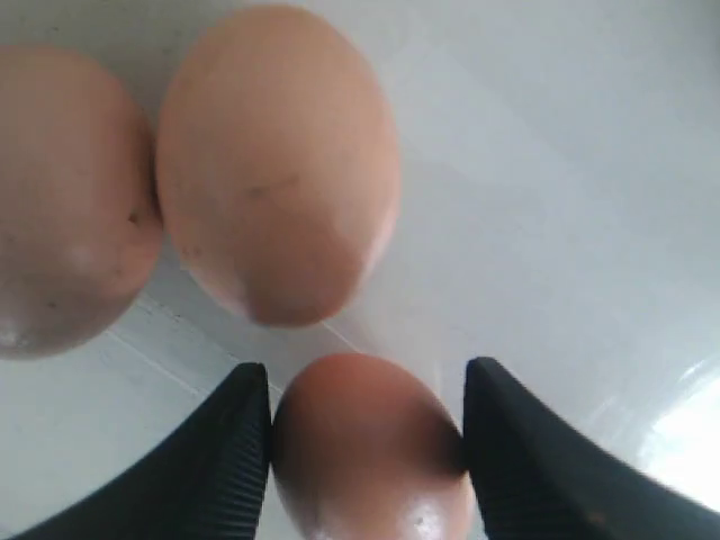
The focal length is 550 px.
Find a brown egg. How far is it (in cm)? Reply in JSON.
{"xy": [278, 162], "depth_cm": 8.5}
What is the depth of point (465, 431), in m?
0.117
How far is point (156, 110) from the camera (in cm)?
12.1
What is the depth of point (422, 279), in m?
0.142
